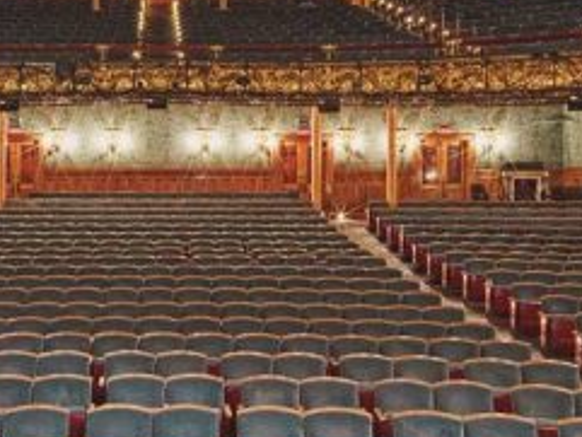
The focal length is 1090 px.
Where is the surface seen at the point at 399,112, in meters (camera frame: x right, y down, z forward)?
(2.25, -2.28, 24.26)

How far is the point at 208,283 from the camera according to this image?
39.5ft

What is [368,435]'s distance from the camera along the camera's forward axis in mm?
6586

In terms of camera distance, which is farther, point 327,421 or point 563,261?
point 563,261

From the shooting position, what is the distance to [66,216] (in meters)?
18.1

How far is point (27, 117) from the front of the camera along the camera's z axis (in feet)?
77.9

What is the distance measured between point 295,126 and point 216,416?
60.5ft

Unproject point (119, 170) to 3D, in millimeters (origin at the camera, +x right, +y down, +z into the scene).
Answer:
(-3923, -1079, 24429)

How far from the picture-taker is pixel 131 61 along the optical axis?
21046 mm

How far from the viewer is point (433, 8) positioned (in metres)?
26.0

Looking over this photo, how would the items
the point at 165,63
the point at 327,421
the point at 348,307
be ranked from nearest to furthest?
the point at 327,421 < the point at 348,307 < the point at 165,63

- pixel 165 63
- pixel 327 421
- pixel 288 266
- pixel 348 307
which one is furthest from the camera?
pixel 165 63

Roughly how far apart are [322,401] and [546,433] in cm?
142

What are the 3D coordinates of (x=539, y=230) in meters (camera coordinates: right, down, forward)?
(3.69, 0.21, 17.08)

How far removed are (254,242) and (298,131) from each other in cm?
982

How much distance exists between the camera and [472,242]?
14946mm

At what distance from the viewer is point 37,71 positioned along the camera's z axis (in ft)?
68.2

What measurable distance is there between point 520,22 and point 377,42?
9.88ft

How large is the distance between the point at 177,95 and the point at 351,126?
4720 mm

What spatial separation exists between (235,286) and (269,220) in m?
5.85

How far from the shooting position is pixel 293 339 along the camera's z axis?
9.13 meters

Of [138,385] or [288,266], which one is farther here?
[288,266]
